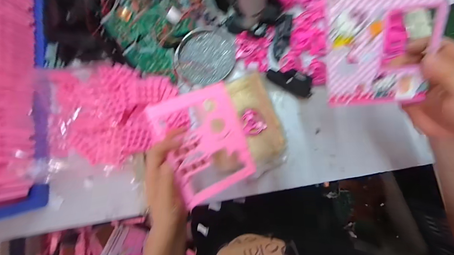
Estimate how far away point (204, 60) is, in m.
0.43
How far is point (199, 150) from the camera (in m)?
0.30
